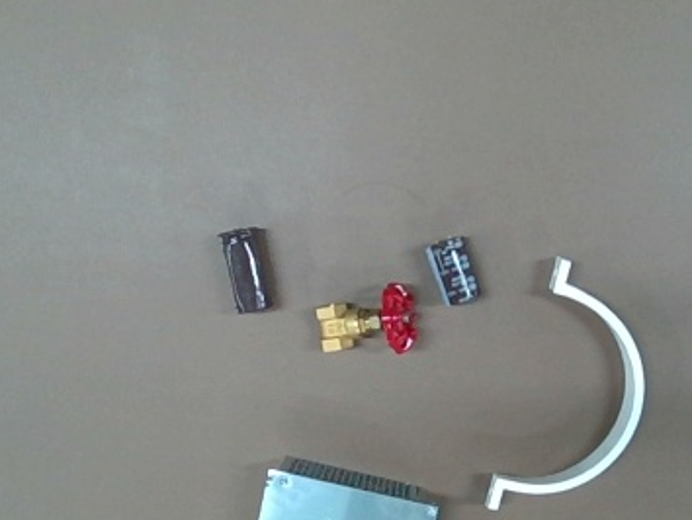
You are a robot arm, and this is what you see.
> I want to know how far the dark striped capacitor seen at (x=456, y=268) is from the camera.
21.7 inches
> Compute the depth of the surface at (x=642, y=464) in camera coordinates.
22.4 inches
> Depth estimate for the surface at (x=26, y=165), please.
23.8 inches
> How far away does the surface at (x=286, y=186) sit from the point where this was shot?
23.1 inches
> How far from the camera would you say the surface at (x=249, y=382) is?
23.5 inches
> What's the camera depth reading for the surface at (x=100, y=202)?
23.7 inches
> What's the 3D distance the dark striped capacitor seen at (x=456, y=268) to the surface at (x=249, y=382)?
7.3 inches
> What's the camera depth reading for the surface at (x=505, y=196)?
22.5 inches
